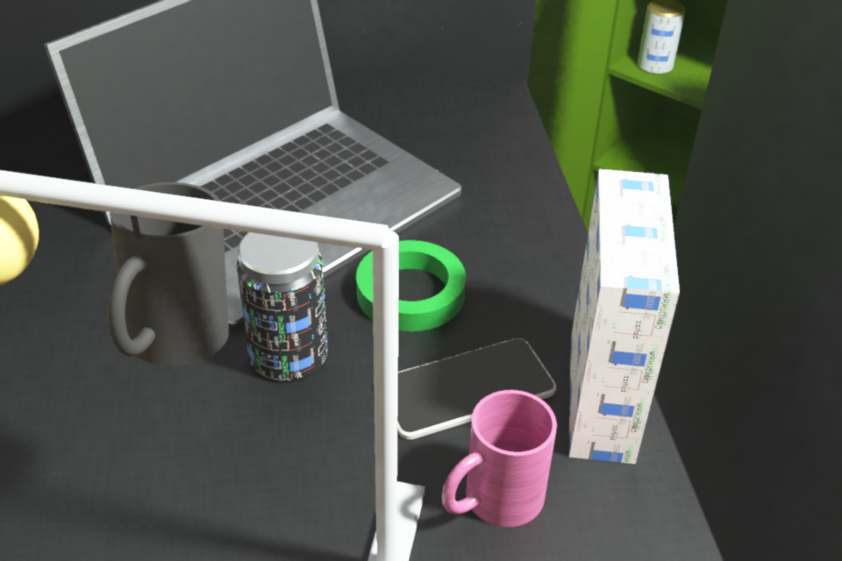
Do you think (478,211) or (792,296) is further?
(792,296)

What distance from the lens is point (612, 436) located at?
884 mm

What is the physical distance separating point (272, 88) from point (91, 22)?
0.246 m

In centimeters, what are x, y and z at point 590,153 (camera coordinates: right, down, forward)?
(33.6, -25.1, 206.0)

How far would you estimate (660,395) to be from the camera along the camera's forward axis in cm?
177.5

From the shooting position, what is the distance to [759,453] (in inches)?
55.27

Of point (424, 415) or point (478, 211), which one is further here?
point (478, 211)

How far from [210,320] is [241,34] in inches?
22.48

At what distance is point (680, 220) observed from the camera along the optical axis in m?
1.621

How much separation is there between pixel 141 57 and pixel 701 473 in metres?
1.051

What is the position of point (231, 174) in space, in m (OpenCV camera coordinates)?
(-0.215, -0.120, 1.184)

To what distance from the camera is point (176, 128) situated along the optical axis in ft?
3.739

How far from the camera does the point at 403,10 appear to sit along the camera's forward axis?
130.6 centimetres

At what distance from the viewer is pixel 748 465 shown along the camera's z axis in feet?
4.737

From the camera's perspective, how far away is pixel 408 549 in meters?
0.825

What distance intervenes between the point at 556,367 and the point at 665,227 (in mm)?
217
